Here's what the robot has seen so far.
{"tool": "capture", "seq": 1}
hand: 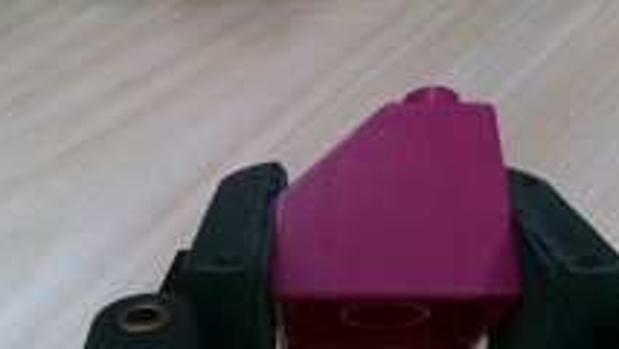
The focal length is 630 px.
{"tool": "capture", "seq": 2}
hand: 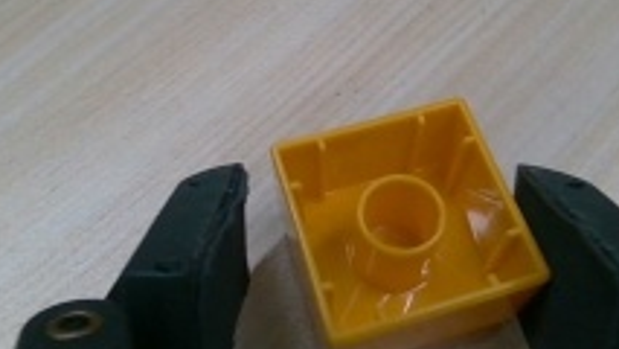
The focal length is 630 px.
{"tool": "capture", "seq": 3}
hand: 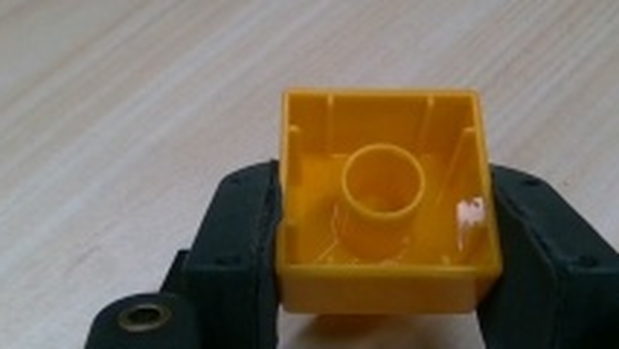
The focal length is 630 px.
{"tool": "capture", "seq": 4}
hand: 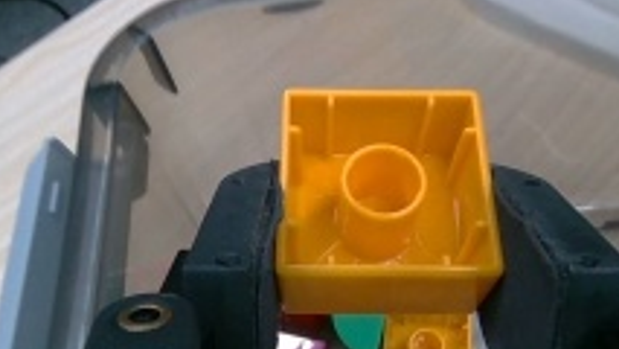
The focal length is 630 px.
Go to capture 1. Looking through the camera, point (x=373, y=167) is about 0.10 m away.
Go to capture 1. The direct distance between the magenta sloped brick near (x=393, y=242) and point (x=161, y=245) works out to 0.06 m.
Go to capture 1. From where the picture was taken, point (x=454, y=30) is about 0.16 m away.
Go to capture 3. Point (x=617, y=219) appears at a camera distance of 0.13 m.
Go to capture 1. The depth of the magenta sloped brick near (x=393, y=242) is 0.09 m.
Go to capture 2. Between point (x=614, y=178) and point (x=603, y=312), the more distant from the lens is point (x=614, y=178).
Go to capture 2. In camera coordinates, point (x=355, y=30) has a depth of 0.14 m.
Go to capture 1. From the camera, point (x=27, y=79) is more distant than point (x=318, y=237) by 0.07 m.
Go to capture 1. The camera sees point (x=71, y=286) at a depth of 0.13 m.
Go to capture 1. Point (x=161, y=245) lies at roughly 0.13 m from the camera.
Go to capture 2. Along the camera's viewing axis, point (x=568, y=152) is 0.12 m out.
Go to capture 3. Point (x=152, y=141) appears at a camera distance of 0.14 m.
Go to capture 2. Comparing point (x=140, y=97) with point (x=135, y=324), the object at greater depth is point (x=140, y=97).
